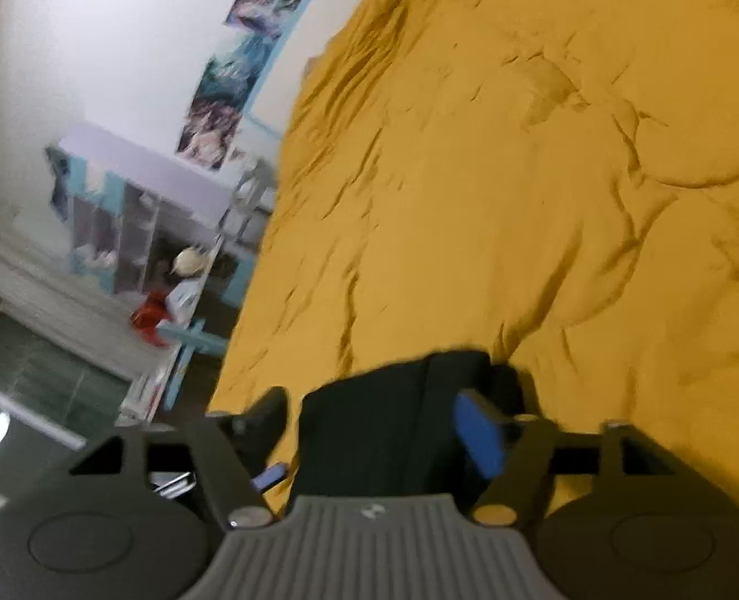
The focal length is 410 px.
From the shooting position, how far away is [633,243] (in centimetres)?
16.2

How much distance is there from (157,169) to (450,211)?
231.4 centimetres

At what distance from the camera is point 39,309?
2492 mm

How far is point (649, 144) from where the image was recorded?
16.8cm

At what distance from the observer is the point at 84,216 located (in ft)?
7.467

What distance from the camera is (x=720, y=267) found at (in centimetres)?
11.4

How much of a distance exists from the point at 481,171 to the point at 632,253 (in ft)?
0.665

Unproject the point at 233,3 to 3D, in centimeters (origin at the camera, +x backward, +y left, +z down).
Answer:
(-145.2, 61.7, -132.5)

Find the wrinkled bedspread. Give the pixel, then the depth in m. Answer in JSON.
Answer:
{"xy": [546, 175], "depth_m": 0.248}

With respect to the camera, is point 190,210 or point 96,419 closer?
point 190,210

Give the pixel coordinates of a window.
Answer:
[18,397]

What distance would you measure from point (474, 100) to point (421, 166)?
0.356ft

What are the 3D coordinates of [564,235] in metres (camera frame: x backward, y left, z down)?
(-0.210, -0.107, -0.035)

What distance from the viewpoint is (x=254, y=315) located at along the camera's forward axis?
1.147 m

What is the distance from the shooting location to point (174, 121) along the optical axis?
2.014m

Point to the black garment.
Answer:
[380, 425]

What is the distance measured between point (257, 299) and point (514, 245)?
3.542ft

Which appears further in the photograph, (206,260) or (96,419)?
(96,419)

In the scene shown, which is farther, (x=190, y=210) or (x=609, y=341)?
(x=190, y=210)

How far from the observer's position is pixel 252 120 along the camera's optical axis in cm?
197.0
